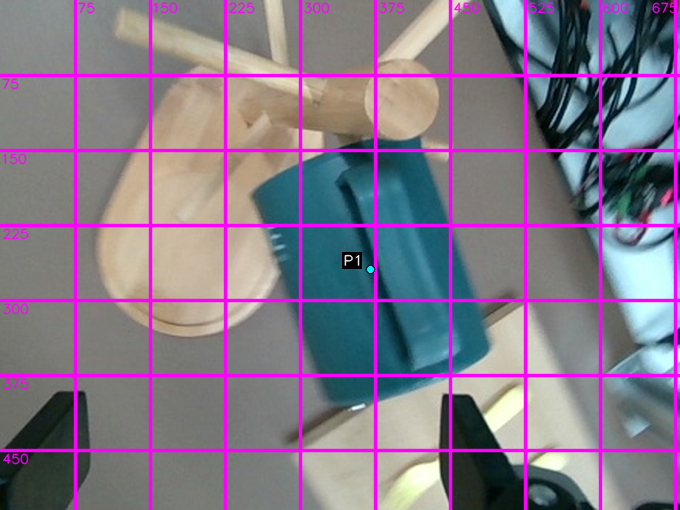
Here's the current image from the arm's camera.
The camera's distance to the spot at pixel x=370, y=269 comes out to 0.222m.
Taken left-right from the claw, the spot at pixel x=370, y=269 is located 0.035m right.
